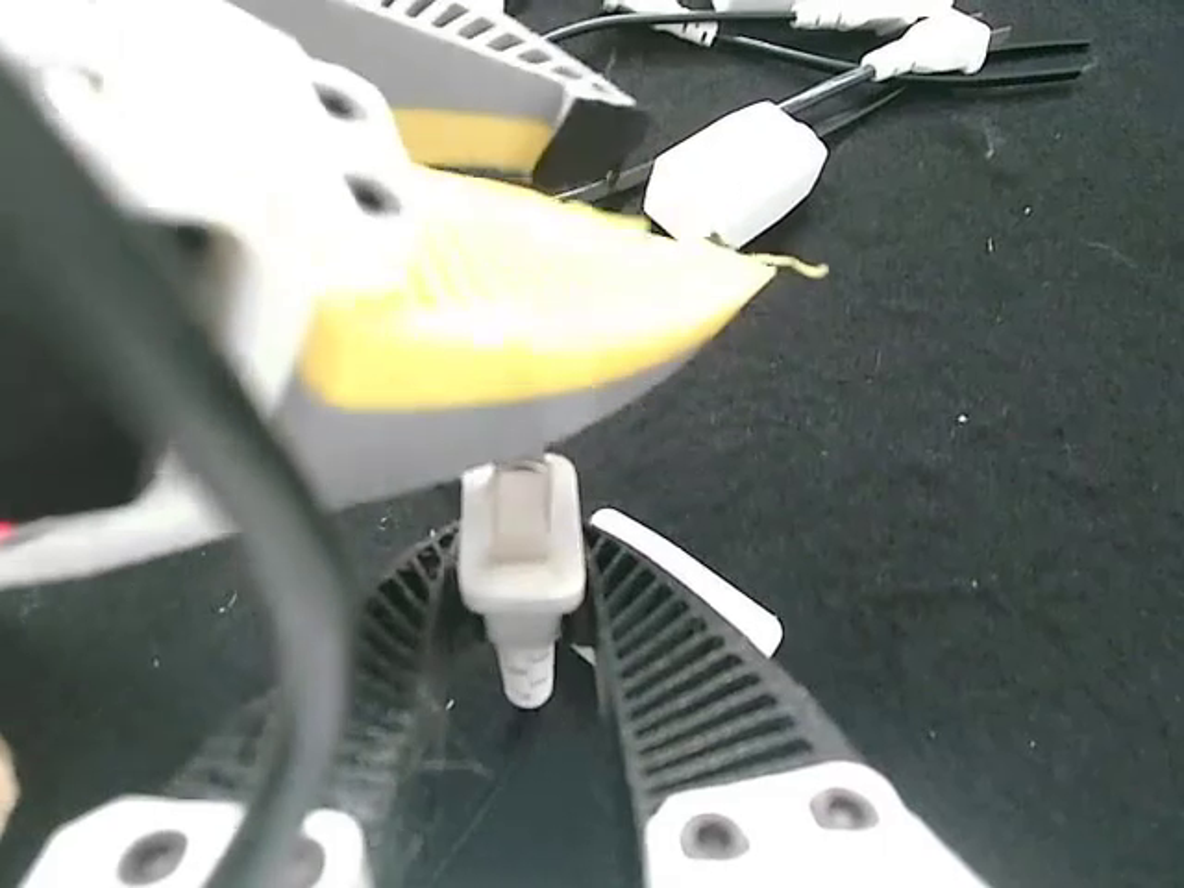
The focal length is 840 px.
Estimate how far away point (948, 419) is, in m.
0.224
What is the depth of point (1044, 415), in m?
0.227
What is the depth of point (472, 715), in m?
0.182
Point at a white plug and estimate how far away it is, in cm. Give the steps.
Position in the image: (522, 533)
Edge pixels: (459, 588), (585, 577)
Span in the image = √((585 - 459)² + (588 - 577)²) = 126 px
Physical span ≈ 1.7 cm
Depth = focal length × physical span / span in the image = 840 × 1.7 / 126 = 11.3 cm
